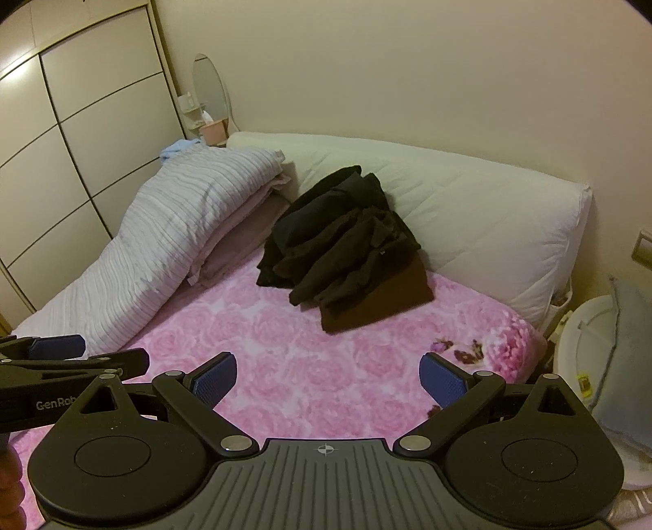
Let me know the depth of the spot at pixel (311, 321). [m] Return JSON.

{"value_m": 0.718}

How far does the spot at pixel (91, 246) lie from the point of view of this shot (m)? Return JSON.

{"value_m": 1.676}

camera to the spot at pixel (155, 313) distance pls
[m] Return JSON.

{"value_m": 0.864}

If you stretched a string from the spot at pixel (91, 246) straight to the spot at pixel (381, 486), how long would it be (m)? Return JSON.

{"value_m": 2.296}

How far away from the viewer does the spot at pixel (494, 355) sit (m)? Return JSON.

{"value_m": 0.519}

